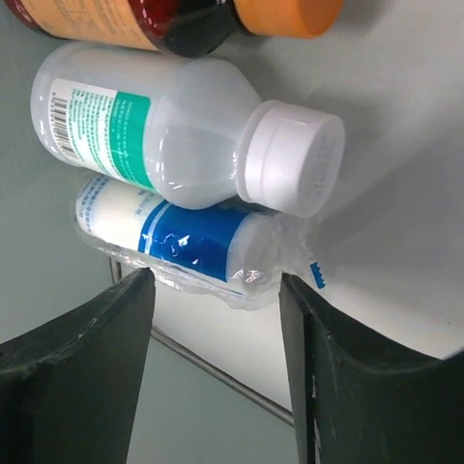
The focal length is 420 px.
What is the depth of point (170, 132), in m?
0.112
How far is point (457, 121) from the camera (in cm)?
10.7
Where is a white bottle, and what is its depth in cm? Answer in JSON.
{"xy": [152, 118], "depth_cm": 11.3}
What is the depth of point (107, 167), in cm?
13.3
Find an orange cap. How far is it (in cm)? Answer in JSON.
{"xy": [291, 18], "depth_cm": 9.0}
